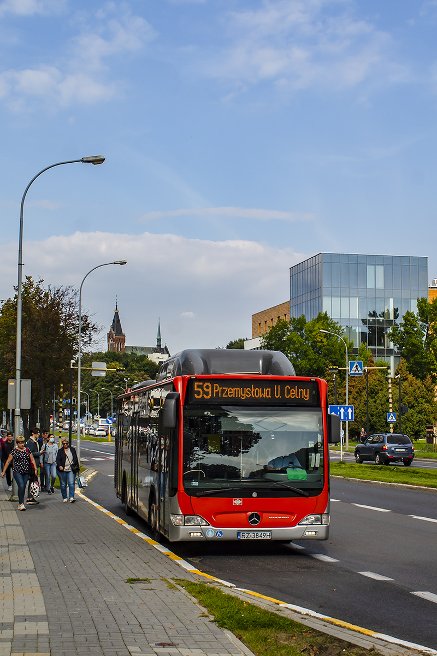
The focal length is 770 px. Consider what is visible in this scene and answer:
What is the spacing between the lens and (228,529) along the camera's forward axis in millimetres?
10766

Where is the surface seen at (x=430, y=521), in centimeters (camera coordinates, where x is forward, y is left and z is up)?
(1574, -431, -394)

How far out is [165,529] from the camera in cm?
1130

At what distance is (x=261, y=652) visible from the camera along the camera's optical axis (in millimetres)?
5750

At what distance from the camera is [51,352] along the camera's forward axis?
41000mm

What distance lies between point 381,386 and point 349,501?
45740 mm

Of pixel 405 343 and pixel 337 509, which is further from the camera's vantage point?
pixel 405 343

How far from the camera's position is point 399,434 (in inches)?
1591

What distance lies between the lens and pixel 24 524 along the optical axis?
14.5 metres

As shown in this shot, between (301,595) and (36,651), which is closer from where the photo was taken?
(36,651)

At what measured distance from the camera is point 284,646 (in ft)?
19.6

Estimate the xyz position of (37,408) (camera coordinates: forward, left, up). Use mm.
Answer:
(46406, 10873, -4822)

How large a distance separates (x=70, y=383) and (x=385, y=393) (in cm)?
3006

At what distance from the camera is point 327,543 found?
1285 centimetres

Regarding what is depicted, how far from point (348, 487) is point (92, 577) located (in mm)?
17770

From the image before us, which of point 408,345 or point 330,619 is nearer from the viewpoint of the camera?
point 330,619

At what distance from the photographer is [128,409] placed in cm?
1673

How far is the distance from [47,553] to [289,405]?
13.1 feet

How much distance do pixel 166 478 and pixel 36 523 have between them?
14.9 feet

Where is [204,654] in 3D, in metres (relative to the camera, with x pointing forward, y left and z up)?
(5.55, 0.10, -2.34)

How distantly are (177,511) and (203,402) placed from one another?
156cm

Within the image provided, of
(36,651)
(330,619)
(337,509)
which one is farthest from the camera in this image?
(337,509)

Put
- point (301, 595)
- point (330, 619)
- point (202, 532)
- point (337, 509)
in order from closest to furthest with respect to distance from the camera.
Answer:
point (330, 619) < point (301, 595) < point (202, 532) < point (337, 509)
